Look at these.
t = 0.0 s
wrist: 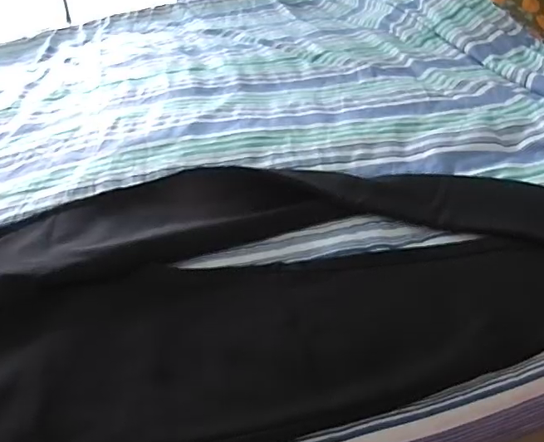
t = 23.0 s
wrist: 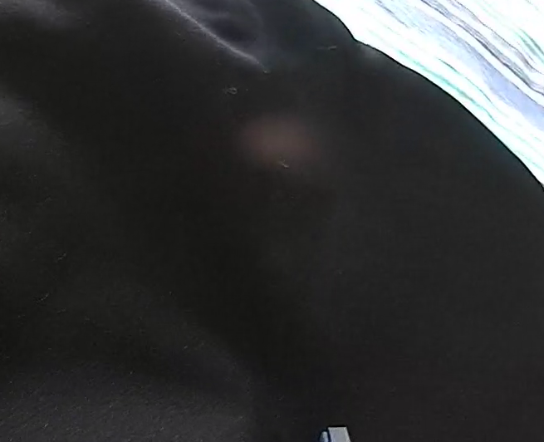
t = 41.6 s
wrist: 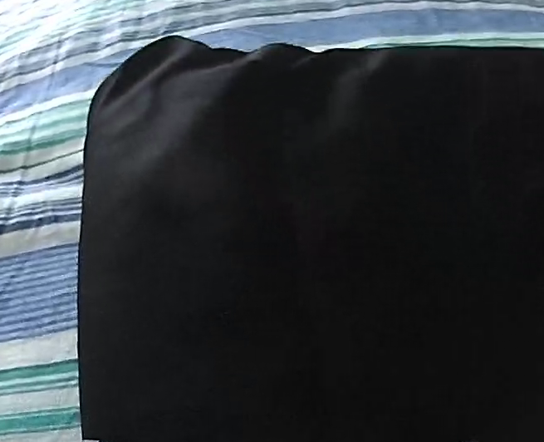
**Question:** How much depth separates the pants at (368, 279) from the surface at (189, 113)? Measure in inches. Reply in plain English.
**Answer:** Roughly 1.5 inches.

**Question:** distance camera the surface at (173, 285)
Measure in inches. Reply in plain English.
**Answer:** Roughly 5.5 inches.

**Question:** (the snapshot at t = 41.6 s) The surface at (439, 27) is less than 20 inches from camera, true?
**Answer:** Yes.

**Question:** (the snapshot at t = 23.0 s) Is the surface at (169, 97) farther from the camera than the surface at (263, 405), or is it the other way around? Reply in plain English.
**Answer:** the surface at (169, 97)

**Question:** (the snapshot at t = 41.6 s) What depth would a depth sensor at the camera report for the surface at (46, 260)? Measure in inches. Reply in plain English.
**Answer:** I'd say 8.1 inches.

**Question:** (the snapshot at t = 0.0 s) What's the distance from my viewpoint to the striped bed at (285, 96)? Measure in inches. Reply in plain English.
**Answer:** 37.2 inches from the camera.

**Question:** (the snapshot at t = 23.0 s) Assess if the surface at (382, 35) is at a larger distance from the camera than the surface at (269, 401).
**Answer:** Yes.

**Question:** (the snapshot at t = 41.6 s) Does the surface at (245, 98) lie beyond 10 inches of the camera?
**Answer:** No.

